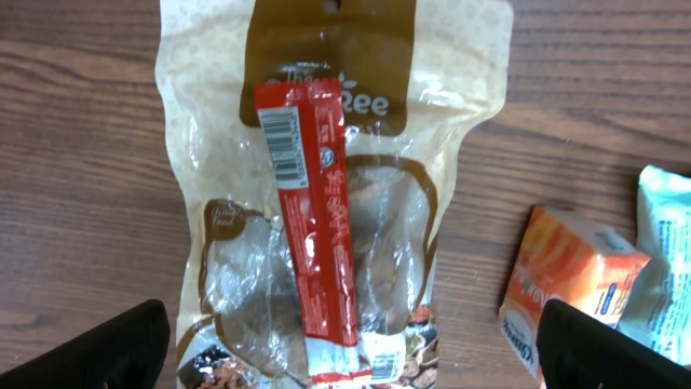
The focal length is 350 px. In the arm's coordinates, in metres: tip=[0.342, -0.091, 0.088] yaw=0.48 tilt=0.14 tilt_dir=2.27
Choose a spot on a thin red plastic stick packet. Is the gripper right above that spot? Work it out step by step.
Thin red plastic stick packet: at (319, 216)
Spot straight below the gripper: (349, 231)
Error right in the picture ≈ -0.013 m
Error up in the picture ≈ 0.007 m
Picture right, in the arm's axes = (cos(yaw), sin(yaw)) = (cos(0.48), sin(0.48)) = (0.887, 0.462)
Picture up, in the arm's axes = (-sin(yaw), cos(yaw)) = (-0.462, 0.887)
Move = error right * picture right + error up * picture up = -0.013 * (0.887, 0.462) + 0.007 * (-0.462, 0.887) = (-0.015, 0.000) m
New position = tip + move = (0.342, -0.091) + (-0.015, 0.000) = (0.327, -0.091) m
Distance to move = sqrt((-0.015)^2 + 0.000^2) = 0.015 m
Lined up (within 0.02 m)? 0.015 < 0.02, so yes
